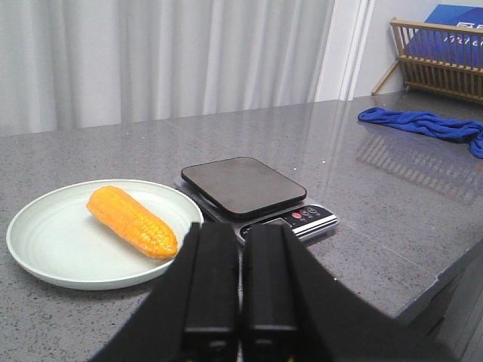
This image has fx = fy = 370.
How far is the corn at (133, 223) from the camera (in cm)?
38.0
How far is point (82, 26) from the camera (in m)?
0.675
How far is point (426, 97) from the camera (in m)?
1.375
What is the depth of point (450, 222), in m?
0.528
